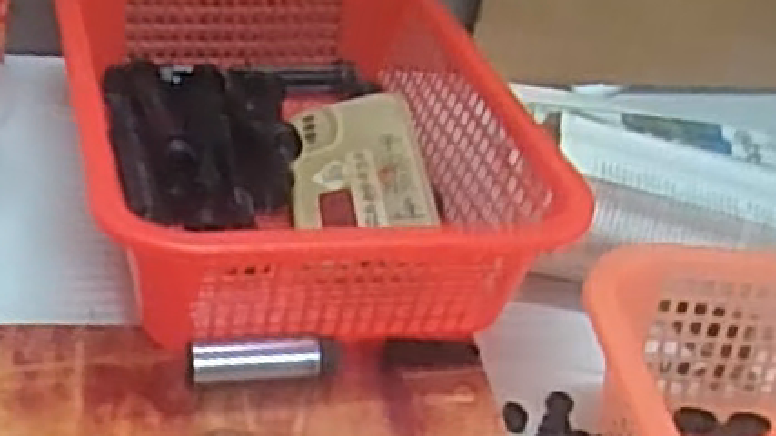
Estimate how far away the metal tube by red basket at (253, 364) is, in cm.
56.1
